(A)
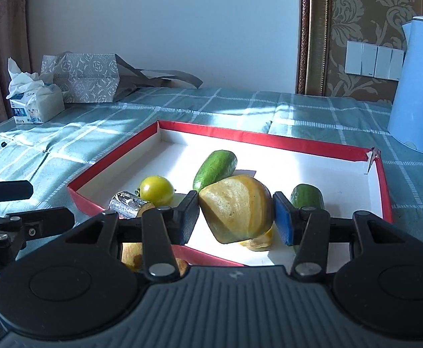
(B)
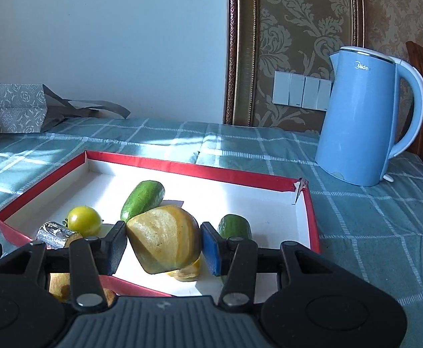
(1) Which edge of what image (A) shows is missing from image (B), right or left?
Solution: left
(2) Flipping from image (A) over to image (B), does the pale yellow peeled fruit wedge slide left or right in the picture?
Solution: left
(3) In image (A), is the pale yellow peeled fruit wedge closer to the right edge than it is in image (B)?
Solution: yes
